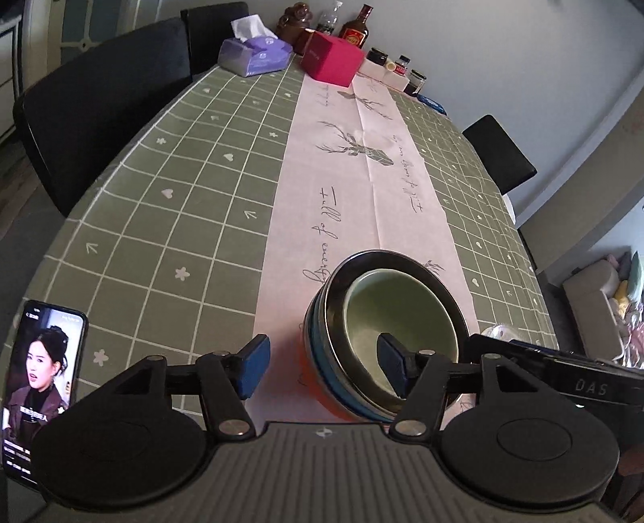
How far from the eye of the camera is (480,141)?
91.3 cm

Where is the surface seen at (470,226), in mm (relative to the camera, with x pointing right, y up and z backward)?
(289, 83, -537)

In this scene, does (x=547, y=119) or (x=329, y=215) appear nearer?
(x=329, y=215)

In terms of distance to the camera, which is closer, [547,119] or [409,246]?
[409,246]

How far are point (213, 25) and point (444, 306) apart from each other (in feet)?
2.500

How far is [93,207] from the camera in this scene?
24.8 centimetres

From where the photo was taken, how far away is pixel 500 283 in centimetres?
47.4

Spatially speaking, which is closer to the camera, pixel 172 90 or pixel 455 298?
pixel 455 298

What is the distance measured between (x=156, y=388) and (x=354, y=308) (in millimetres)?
158

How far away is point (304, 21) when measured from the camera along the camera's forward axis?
74.6cm

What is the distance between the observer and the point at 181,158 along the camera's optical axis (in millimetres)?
338

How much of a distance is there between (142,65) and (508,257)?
768mm

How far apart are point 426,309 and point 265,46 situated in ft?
2.120

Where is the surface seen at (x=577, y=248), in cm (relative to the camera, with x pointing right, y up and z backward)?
(222.2, 17.7, -191.8)

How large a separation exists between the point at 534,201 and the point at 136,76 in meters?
1.891

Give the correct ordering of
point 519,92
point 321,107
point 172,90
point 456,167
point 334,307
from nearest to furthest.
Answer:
point 334,307 → point 172,90 → point 321,107 → point 456,167 → point 519,92

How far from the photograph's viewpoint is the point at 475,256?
481mm

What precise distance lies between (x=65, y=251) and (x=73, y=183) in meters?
0.084

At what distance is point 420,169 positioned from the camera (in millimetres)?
581

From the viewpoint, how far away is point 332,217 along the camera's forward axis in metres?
0.383

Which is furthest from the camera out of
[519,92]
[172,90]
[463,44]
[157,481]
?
[519,92]

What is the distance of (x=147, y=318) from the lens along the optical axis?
0.221 metres

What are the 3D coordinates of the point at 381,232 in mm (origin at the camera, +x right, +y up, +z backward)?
(81, 49, -406)
